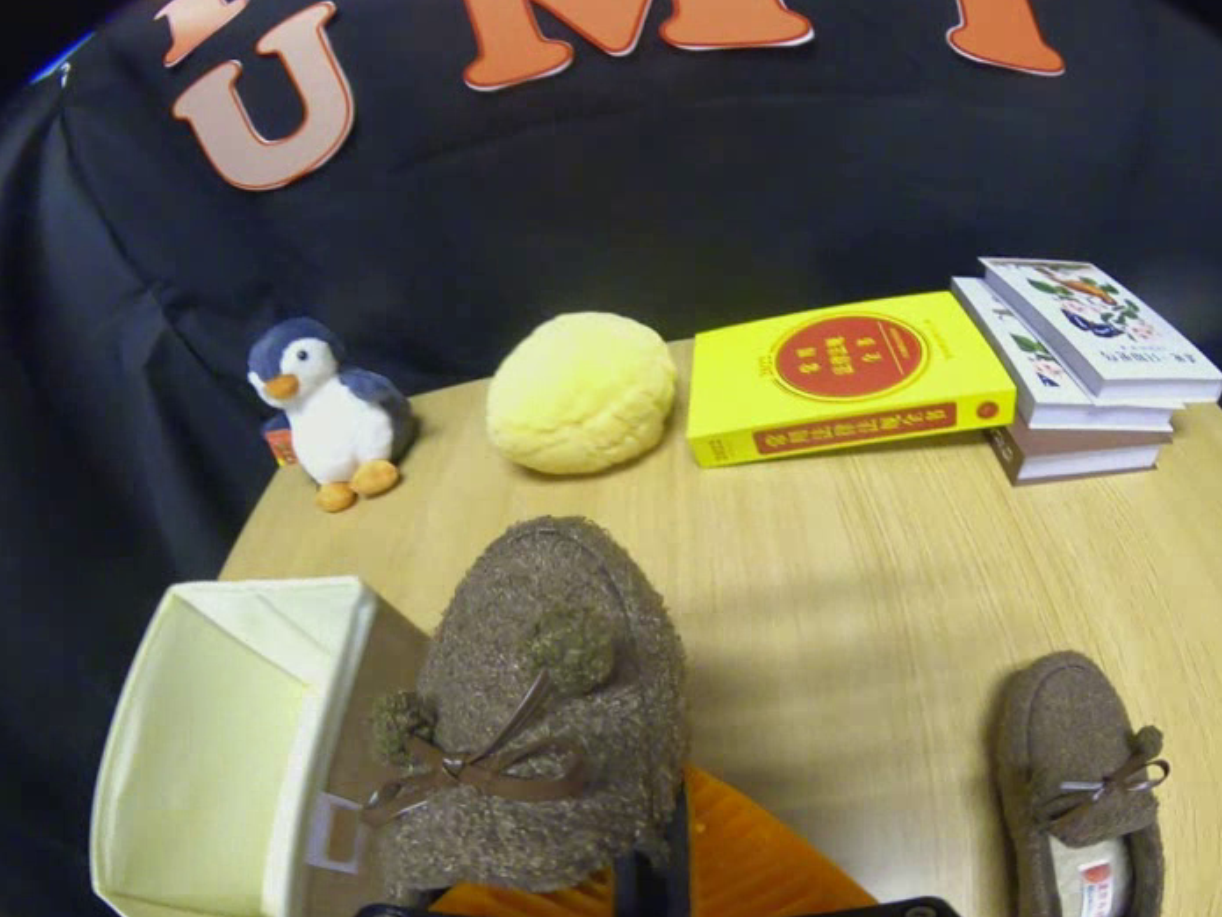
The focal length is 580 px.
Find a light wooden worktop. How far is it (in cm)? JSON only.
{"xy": [885, 587], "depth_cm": 37.0}
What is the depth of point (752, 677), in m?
0.355
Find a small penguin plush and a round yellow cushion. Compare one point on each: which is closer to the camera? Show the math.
Small penguin plush: pixel (329, 408), depth ≈ 50.5 cm
Round yellow cushion: pixel (582, 394), depth ≈ 43.7 cm
Compare the depths: 43.7 < 50.5
Closer: round yellow cushion
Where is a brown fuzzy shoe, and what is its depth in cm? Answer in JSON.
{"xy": [543, 710], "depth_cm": 11.6}
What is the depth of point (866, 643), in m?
0.349
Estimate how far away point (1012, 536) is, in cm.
36.7
